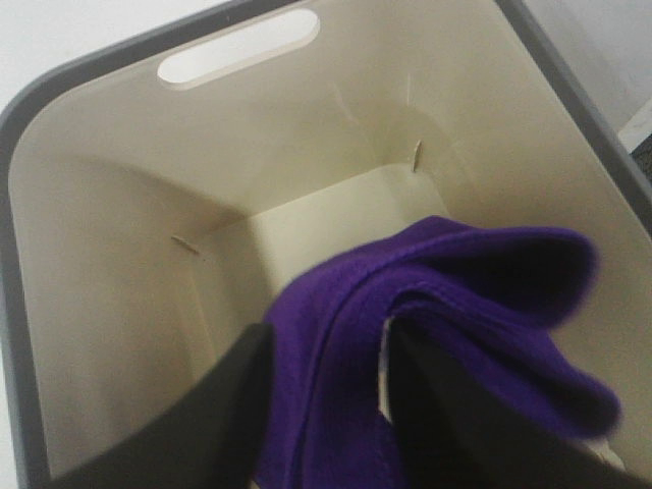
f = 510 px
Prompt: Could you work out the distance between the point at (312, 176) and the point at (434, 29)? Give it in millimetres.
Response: about 150 mm

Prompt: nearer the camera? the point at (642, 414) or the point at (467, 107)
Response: the point at (642, 414)

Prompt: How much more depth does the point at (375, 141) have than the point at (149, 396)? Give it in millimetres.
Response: about 104 mm

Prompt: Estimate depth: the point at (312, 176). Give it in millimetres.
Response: about 399 mm

